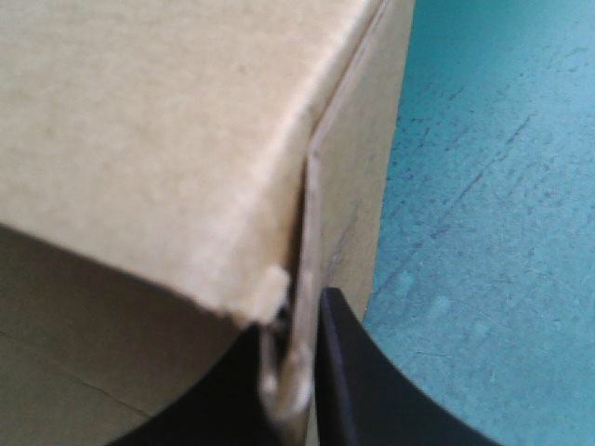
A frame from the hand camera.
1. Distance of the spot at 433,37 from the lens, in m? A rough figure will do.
Roughly 0.34 meters from the viewpoint.
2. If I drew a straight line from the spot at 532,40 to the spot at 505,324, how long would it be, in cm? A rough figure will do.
Just about 21 centimeters.
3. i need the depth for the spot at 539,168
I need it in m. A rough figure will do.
The spot at 539,168 sits about 0.27 meters away.
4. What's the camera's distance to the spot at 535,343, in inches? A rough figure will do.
Depth: 9 inches.
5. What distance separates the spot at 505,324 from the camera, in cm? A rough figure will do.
Close to 23 centimeters.
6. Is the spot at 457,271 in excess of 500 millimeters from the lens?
no
